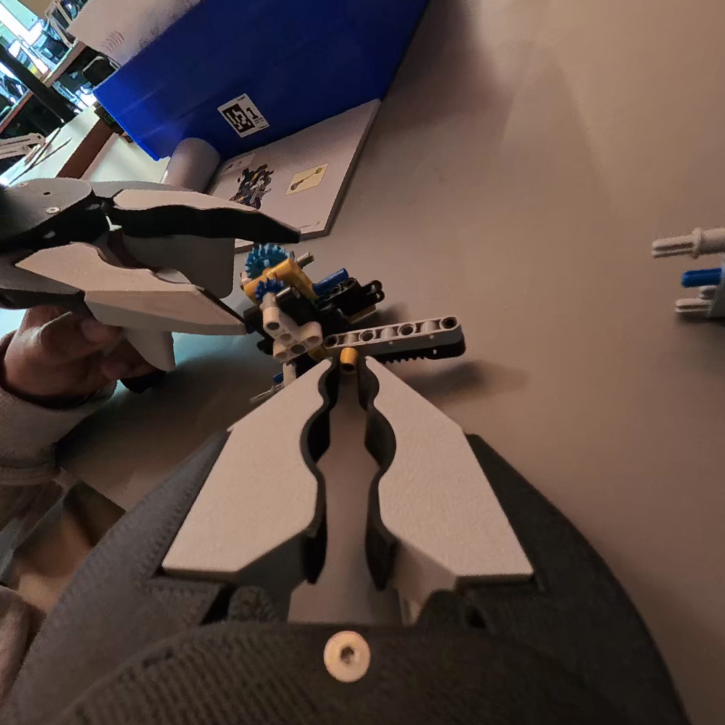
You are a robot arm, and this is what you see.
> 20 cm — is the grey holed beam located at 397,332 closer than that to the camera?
yes
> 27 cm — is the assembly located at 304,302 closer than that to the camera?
yes
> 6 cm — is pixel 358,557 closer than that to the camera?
no
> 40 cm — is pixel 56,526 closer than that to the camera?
yes
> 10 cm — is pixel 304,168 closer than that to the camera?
no
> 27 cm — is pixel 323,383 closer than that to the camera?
yes
